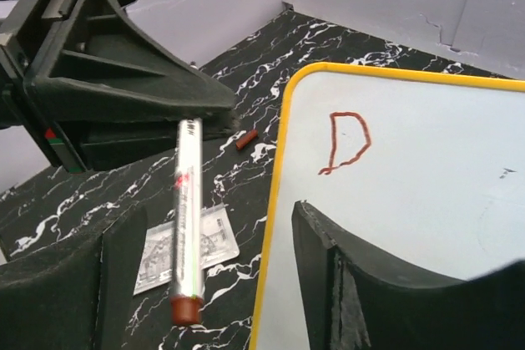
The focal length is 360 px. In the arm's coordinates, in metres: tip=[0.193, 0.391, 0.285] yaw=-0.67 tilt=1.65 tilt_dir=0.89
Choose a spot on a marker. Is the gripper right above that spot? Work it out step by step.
Marker: at (188, 276)
Going straight down, the gripper lands at: (217, 210)
Gap right in the picture ≈ -0.005 m
Gap up in the picture ≈ -0.036 m
Picture right, in the arm's axes = (cos(yaw), sin(yaw)) = (cos(-0.67), sin(-0.67)) = (0.784, -0.621)
Picture up, in the arm's axes = (-sin(yaw), cos(yaw)) = (0.621, 0.784)
Move = gap right * picture right + gap up * picture up = -0.005 * (0.784, -0.621) + (-0.036) * (0.621, 0.784) = (-0.026, -0.025) m
New position = tip + move = (0.193, 0.391) + (-0.026, -0.025) = (0.167, 0.366) m
Distance to move = sqrt((-0.026)^2 + (-0.025)^2) = 0.036 m
Lined up (within 0.02 m)? 0.036 >= 0.02, so no
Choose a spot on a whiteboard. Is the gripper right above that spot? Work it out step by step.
Whiteboard: at (438, 159)
Going straight down, the gripper lands at: (217, 210)
Gap right in the picture ≈ 0.119 m
Gap up in the picture ≈ 0.060 m
Picture right, in the arm's axes = (cos(yaw), sin(yaw)) = (cos(-0.67), sin(-0.67)) = (0.784, -0.621)
Picture up, in the arm's axes = (-sin(yaw), cos(yaw)) = (0.621, 0.784)
Move = gap right * picture right + gap up * picture up = 0.119 * (0.784, -0.621) + 0.060 * (0.621, 0.784) = (0.131, -0.027) m
New position = tip + move = (0.193, 0.391) + (0.131, -0.027) = (0.324, 0.364) m
Distance to move = sqrt(0.131^2 + (-0.027)^2) = 0.134 m
Lined up (within 0.02 m)? 0.134 >= 0.02, so no
